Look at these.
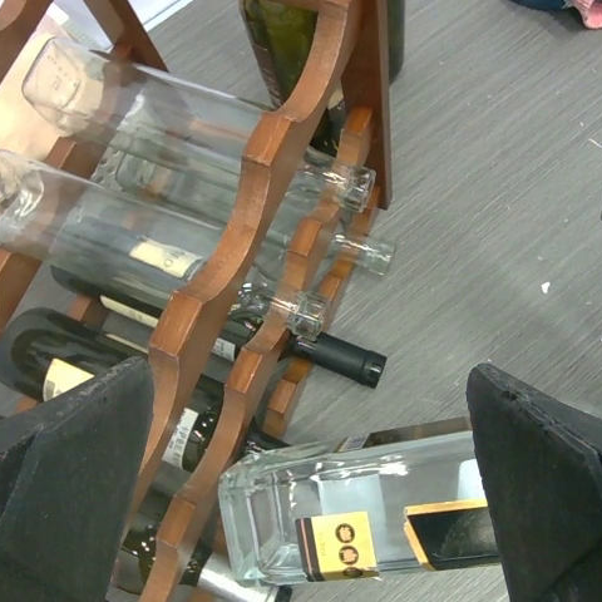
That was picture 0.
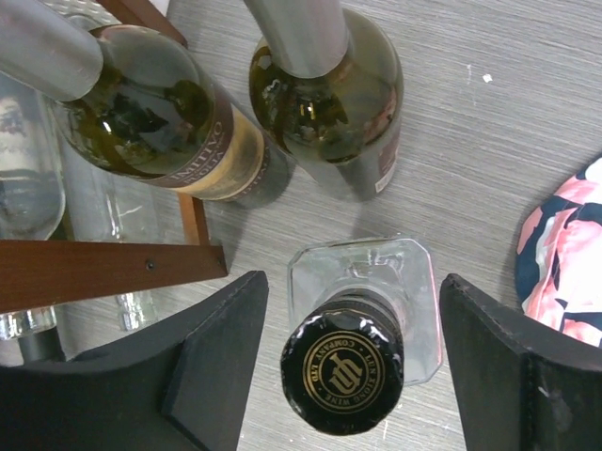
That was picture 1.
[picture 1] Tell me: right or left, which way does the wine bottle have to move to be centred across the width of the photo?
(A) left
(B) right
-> (B)
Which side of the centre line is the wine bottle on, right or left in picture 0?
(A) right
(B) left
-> (B)
